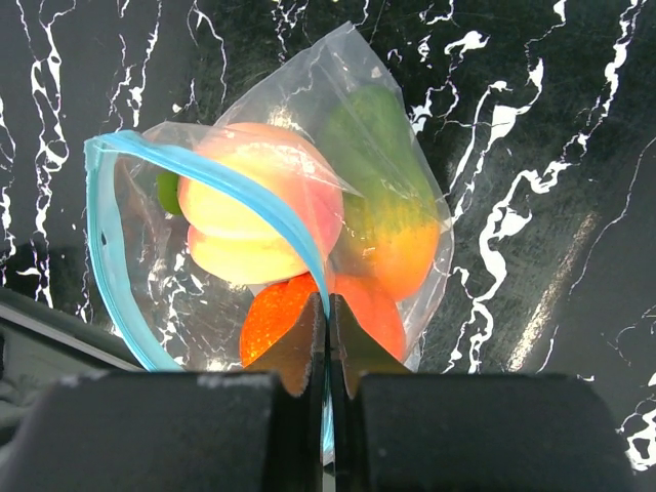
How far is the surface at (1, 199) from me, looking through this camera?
12.7 in

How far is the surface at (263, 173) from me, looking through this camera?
6.0 in

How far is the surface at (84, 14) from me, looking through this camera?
10.5 in

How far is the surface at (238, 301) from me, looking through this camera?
11.9 in

